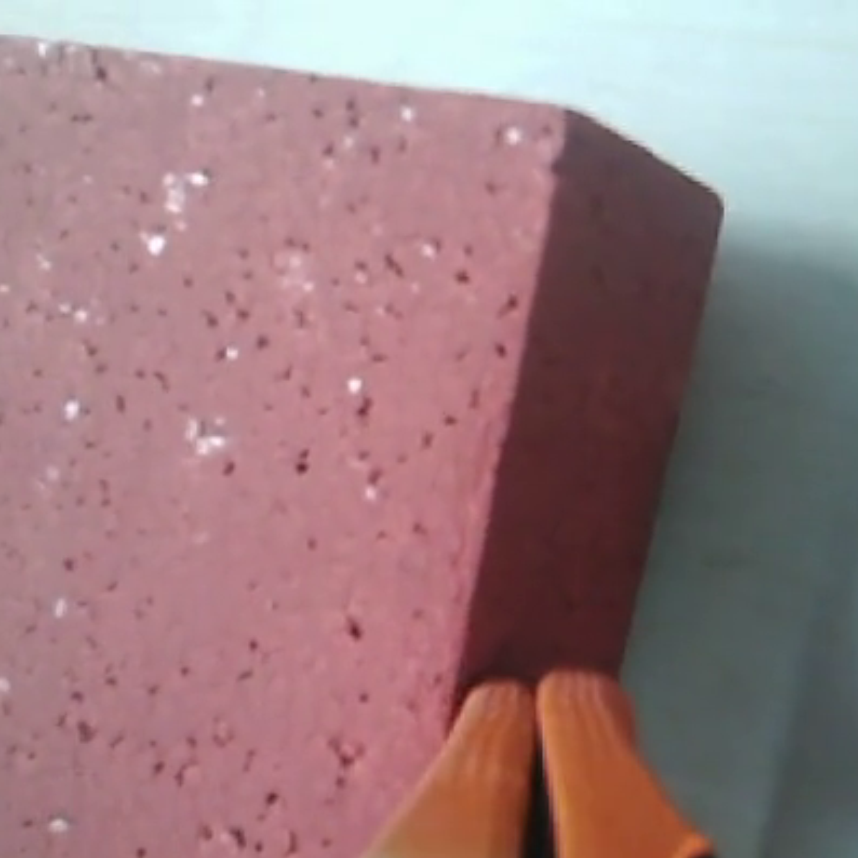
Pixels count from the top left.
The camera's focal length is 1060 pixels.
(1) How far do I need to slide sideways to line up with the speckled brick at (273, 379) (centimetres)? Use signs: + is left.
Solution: 3.1
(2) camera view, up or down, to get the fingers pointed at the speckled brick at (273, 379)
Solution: up
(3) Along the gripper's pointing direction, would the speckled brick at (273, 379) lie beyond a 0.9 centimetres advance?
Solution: Yep.
